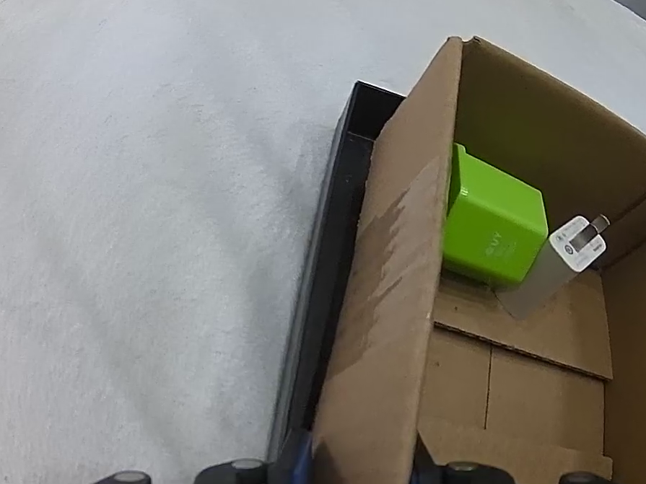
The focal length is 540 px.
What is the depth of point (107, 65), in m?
0.25
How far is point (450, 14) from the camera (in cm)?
37.4
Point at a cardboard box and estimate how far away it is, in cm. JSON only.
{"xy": [634, 374], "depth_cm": 25.0}
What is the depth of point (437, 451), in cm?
21.3
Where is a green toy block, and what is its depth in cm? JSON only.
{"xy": [497, 221], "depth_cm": 21.4}
